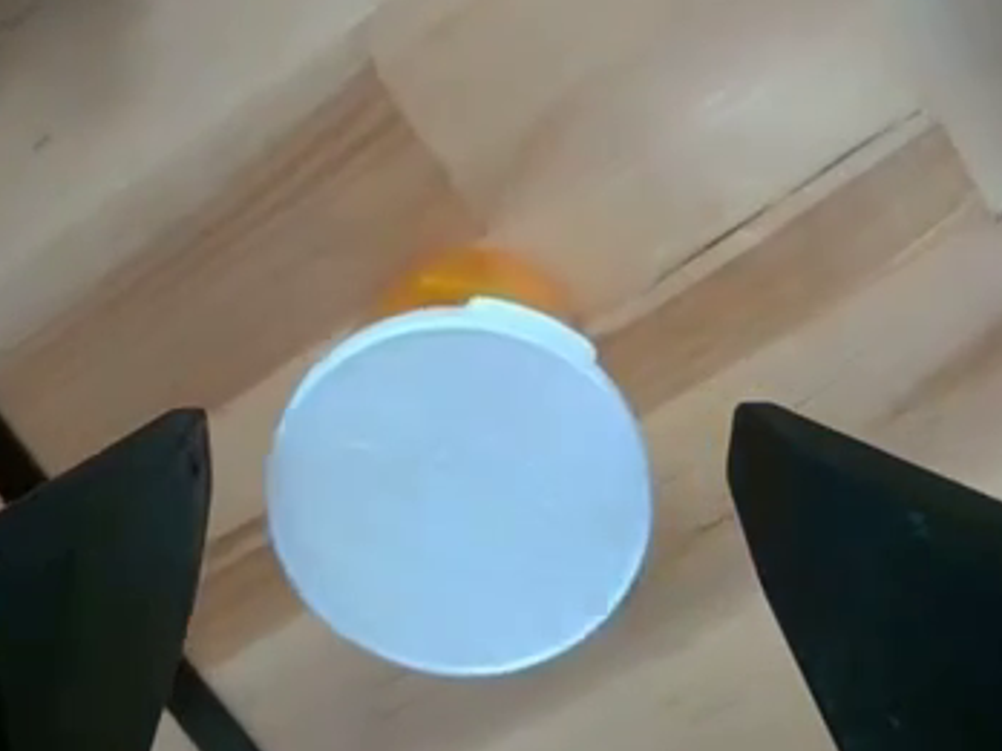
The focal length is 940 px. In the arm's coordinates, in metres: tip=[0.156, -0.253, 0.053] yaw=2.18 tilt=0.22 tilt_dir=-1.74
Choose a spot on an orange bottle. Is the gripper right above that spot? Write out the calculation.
Orange bottle: at (462, 487)
Going straight down, the gripper lands at: (481, 443)
Error right in the image: about -0.002 m
Error up in the image: about -0.005 m
Image right, in the arm's axes = (cos(yaw), sin(yaw)) = (cos(2.18), sin(2.18)) = (-0.572, 0.820)
Image up, in the arm's axes = (-sin(yaw), cos(yaw)) = (-0.820, -0.572)
Move = error right * image right + error up * image up = -0.002 * (-0.572, 0.820) + (-0.005) * (-0.820, -0.572) = (0.005, 0.001) m
Goal = tip + move = (0.156, -0.253) + (0.005, 0.001) = (0.161, -0.252) m
Length of the move = sqrt(0.005^2 + 0.001^2) = 0.005 m
Lined up (within 0.02 m)? 0.005 < 0.02, so yes
